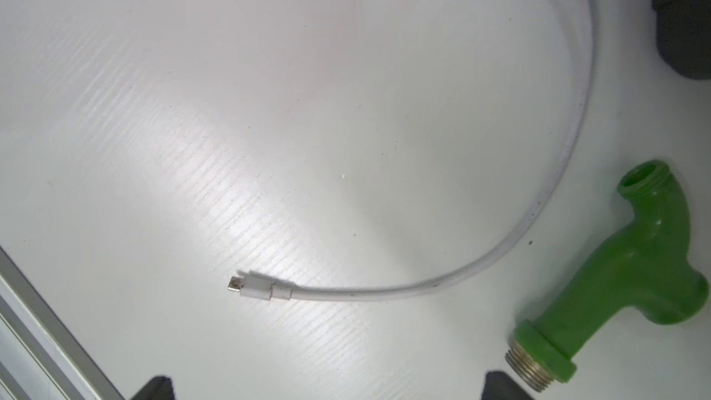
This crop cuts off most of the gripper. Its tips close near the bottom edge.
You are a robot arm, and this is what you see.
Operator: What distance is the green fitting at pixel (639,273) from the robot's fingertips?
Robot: 5.8 in.
